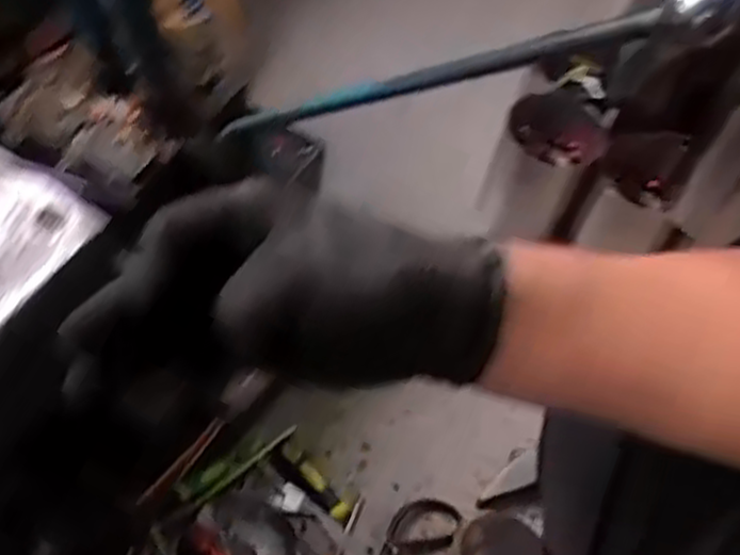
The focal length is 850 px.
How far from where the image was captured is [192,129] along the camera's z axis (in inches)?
27.46

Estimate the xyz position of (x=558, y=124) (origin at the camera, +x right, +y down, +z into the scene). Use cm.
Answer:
(23.9, -19.5, 110.2)

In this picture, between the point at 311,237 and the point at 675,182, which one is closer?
the point at 311,237

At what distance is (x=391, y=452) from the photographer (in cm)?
91.2

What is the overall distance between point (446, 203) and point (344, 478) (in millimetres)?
472

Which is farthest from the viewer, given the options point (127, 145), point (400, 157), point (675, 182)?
point (400, 157)

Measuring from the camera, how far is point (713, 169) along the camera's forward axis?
914 millimetres

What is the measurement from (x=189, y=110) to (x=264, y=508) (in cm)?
40.6

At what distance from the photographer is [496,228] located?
1187 mm

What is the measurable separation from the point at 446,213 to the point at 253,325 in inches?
36.54

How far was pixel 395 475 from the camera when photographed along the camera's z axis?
91.9cm

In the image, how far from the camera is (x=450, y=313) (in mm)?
352

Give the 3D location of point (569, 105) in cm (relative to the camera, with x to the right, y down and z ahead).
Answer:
(24.5, -21.1, 106.6)

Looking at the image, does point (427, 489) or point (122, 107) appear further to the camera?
point (427, 489)

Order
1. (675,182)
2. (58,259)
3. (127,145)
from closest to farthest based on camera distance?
1. (58,259)
2. (127,145)
3. (675,182)

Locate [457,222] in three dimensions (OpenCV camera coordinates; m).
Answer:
(0.129, -0.081, 1.260)

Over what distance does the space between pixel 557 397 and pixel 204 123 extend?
412 mm

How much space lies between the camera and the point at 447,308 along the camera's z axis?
13.84 inches

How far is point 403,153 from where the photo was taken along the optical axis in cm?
126.6

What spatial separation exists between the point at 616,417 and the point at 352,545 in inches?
20.71

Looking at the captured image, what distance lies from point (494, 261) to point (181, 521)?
23.55 inches

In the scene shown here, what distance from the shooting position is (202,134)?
69.5 centimetres

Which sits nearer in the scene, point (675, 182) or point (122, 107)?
point (122, 107)
